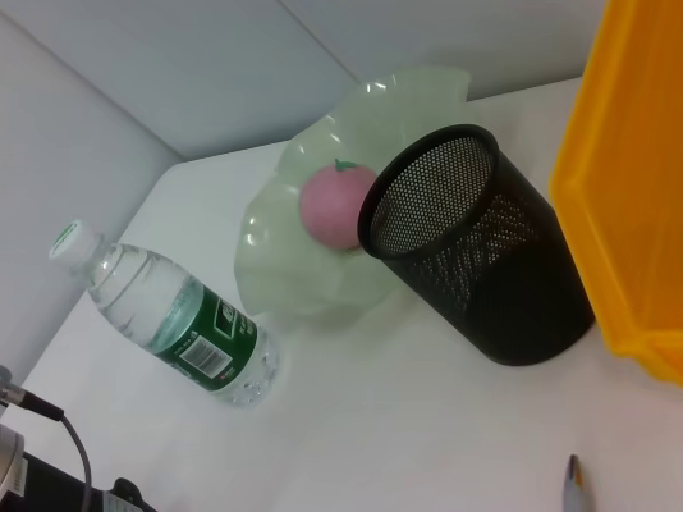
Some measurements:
Question: Check whether the width of the bottle is under 0.1 metres. True or false?
Answer: True

Question: Need the bottle's length. In m, please. A rough figure will do.
Answer: 0.18 metres

Question: What distance is the bottle from the camera at, in m? A rough figure will do.
Answer: 0.51 metres

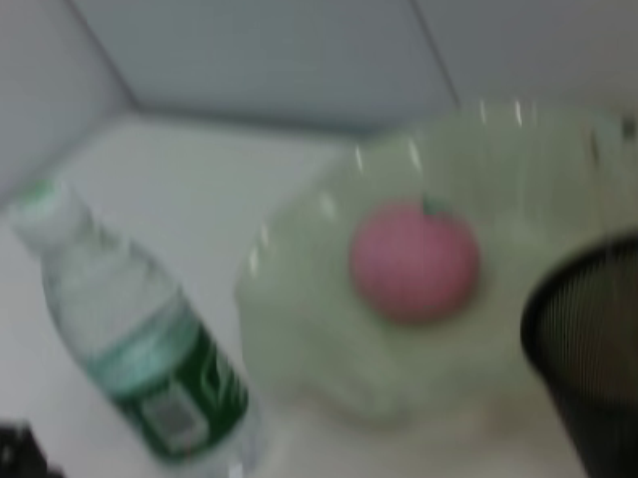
Question: What distance is the bottle from the camera at, in m? A rough figure will do.
Answer: 0.44 metres

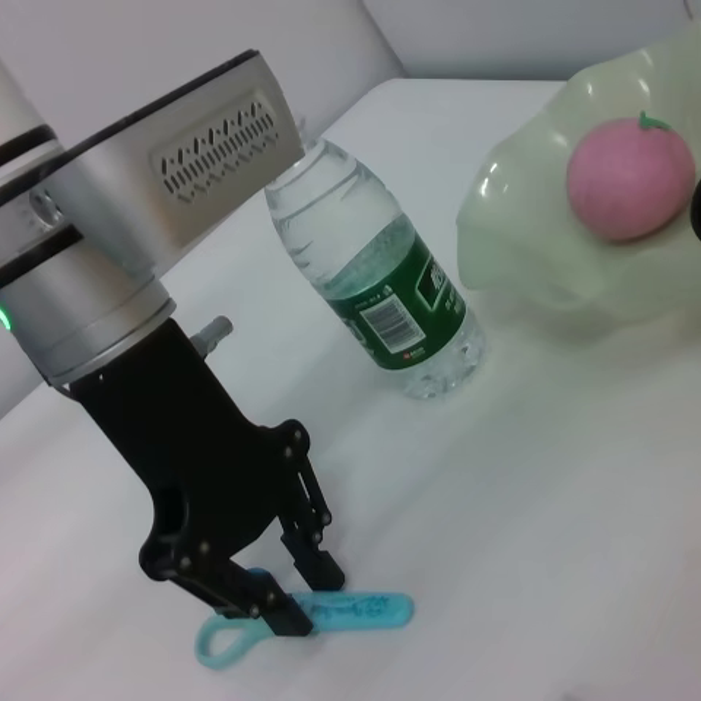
Question: What distance is the pale green fruit plate from the camera at, in m? A rough figure will do.
Answer: 0.49 metres

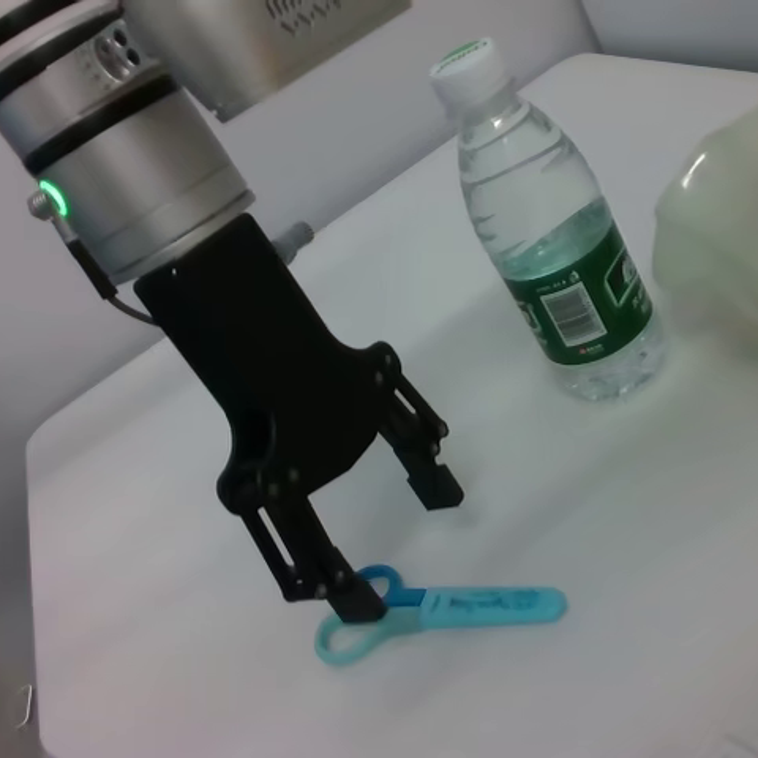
Question: What distance is the scissors from the camera at, in m? A rough figure will do.
Answer: 0.40 metres

